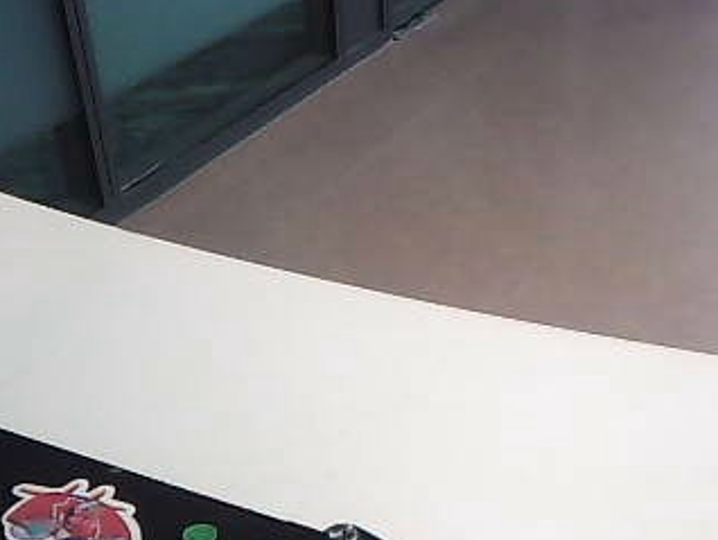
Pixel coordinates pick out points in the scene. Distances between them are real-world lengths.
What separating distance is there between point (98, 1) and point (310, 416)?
5.817 ft

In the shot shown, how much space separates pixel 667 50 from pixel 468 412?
2682 millimetres

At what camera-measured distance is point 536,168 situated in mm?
2271

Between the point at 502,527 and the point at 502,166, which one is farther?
the point at 502,166

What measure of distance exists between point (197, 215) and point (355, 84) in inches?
30.59

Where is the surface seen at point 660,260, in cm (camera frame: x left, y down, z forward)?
(-55.5, -1.5, 191.7)

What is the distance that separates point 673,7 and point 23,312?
3.024m

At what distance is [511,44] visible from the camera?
9.733 ft

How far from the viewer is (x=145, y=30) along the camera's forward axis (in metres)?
2.130

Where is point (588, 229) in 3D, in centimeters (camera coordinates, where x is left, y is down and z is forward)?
(-44.7, -7.8, 203.0)

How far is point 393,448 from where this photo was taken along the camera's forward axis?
362mm

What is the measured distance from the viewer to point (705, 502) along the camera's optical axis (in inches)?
13.16

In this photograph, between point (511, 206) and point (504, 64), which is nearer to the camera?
point (511, 206)

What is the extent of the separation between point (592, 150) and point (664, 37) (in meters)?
0.787

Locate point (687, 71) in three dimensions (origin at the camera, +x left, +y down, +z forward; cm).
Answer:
(-84.4, -50.7, 272.4)

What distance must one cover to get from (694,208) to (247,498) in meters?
1.894

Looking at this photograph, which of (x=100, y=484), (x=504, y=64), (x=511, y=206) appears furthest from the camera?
(x=504, y=64)

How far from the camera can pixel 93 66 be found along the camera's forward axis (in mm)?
1970

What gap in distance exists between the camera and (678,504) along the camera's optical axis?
0.334 meters

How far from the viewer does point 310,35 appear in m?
2.686

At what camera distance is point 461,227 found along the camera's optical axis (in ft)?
6.753

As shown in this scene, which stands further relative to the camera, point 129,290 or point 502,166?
point 502,166

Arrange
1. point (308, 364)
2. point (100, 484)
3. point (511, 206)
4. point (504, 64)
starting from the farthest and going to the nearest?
point (504, 64)
point (511, 206)
point (308, 364)
point (100, 484)
